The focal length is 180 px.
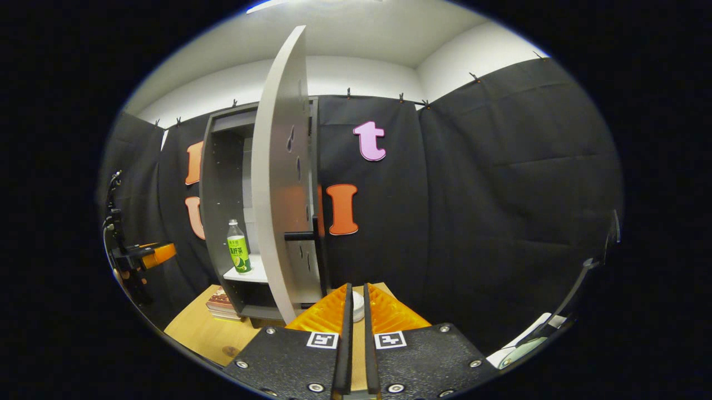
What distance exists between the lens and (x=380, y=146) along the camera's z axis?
1.197 feet

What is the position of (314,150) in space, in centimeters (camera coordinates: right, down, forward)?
(-4.2, -6.0, 16.1)

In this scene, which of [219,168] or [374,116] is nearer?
[219,168]

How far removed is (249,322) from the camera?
7.19 inches

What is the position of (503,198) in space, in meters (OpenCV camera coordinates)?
(0.234, -0.011, 0.214)

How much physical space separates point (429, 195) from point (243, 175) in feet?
1.248

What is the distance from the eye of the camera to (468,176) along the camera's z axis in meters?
0.284

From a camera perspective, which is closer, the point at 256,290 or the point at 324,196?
the point at 256,290

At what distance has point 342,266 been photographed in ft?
1.167

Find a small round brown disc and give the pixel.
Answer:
[228, 351]

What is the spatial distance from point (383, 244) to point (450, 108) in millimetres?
375

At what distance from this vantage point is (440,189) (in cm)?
35.5

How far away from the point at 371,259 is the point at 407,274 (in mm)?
103

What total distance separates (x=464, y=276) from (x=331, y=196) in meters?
0.327

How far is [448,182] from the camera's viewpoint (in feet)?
1.089

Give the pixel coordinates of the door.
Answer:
(275, 183)

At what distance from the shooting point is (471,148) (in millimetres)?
268

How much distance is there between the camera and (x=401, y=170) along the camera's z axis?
37.2 cm
